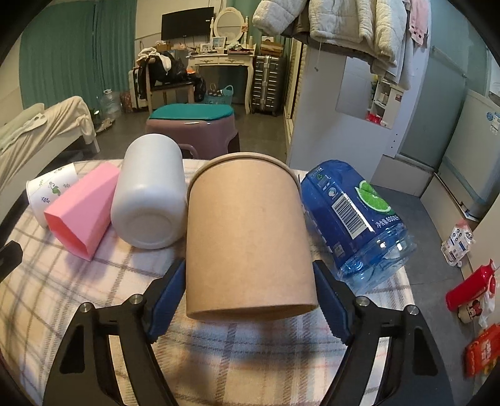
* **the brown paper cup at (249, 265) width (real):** 0.066 meters
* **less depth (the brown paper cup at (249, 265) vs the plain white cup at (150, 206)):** the brown paper cup
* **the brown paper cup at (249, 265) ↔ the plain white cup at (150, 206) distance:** 0.087 meters
